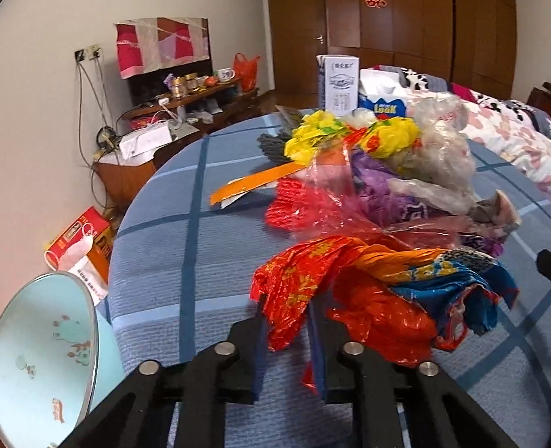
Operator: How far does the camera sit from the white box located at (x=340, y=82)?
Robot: 322 mm
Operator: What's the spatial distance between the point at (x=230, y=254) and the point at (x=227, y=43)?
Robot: 2925 mm
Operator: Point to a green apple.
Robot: no green apple visible
